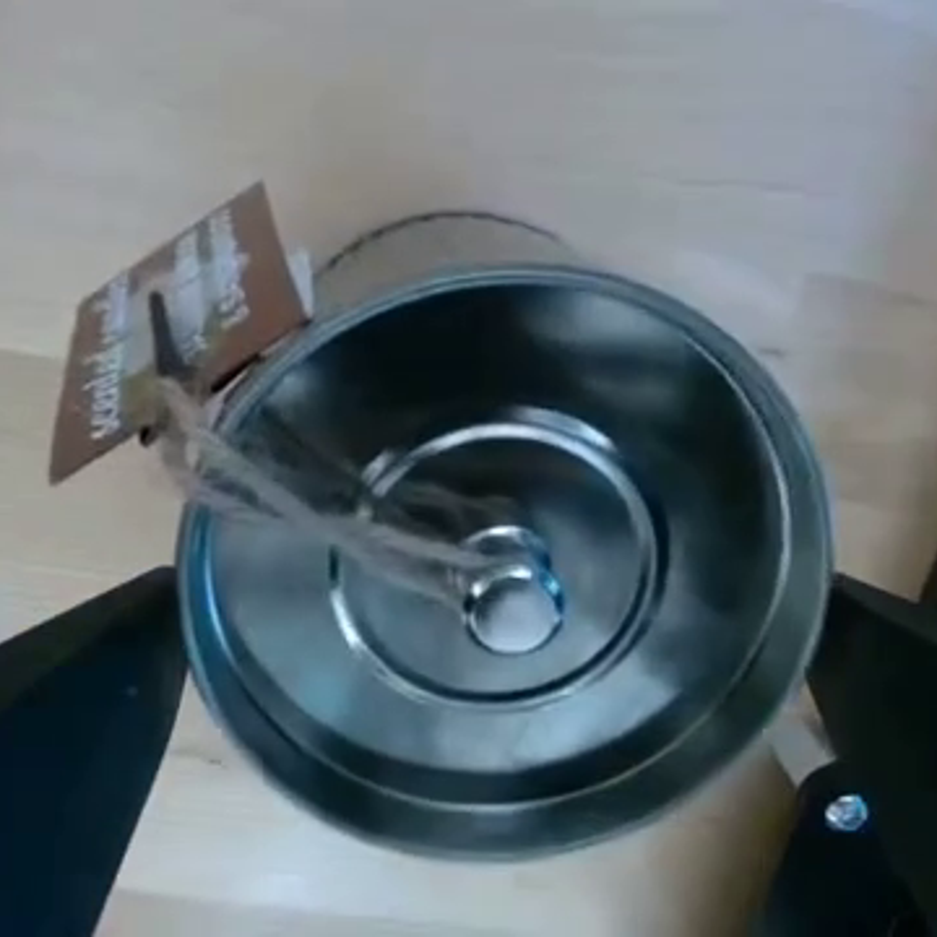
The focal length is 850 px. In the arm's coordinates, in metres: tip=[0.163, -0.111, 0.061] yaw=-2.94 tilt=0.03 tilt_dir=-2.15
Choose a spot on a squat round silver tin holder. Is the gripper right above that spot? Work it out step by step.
Squat round silver tin holder: pixel (506, 633)
Spot straight below the gripper: (508, 606)
Gap right in the image ~ -0.002 m
Gap up in the image ~ 0.005 m, after correcting for the viewing angle (in raw pixels, the point is below the landing spot)
Image right, in the arm's axes = (cos(yaw), sin(yaw)) = (cos(-2.94), sin(-2.94)) = (-0.980, -0.200)
Image up, in the arm's axes = (-sin(yaw), cos(yaw)) = (0.200, -0.980)
Move = gap right * image right + gap up * image up = -0.002 * (-0.980, -0.200) + 0.005 * (0.200, -0.980) = (0.003, -0.004) m
Goal = tip + move = (0.163, -0.111) + (0.003, -0.004) = (0.166, -0.115) m
Length of the move = sqrt(0.003**2 + (-0.004)**2) = 0.005 m
Lined up (within 0.02 m)? 0.005 < 0.02, so yes
